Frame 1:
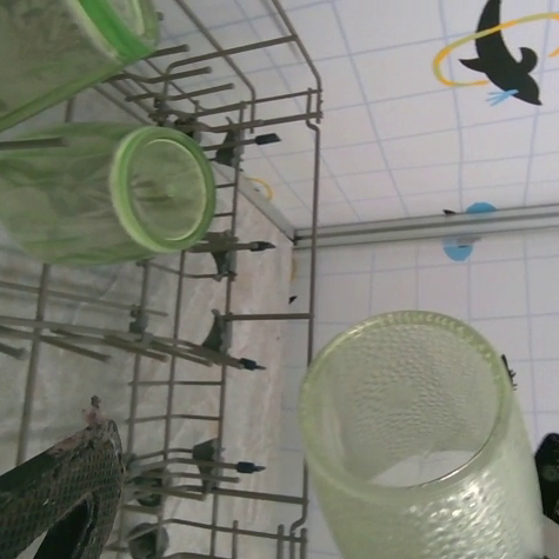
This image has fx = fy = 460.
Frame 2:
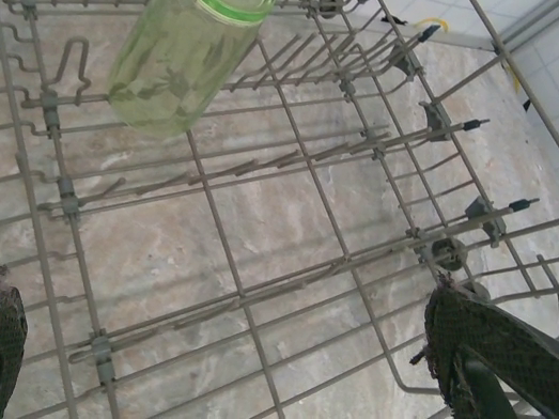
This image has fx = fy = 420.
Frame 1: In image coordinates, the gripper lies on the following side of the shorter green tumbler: right.
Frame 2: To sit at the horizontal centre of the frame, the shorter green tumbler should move right.
